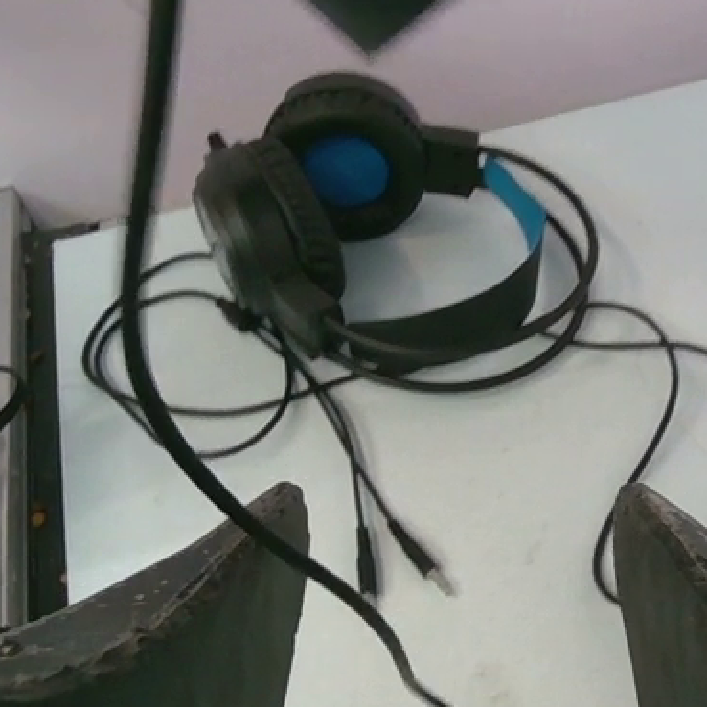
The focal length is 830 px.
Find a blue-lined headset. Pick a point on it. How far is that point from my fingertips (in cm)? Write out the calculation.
Where the fingertips would meet: pixel (456, 503), depth ≈ 14.9 cm
Blue-lined headset: pixel (343, 142), depth ≈ 47.7 cm
Ahead = object depth - fingertip depth = 47.7 - 14.9 = 32.8 cm
Right of the fingertips ≈ -6.7 cm
Down from the fingertips ≈ -16.9 cm
Distance = sqrt(ahead^2 + right^2 + down^2) = sqrt(32.8^2 + (-6.7)^2 + (-16.9)^2) = 37.5 cm
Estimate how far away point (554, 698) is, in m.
0.331
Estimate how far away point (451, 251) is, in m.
0.519
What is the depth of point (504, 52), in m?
0.652
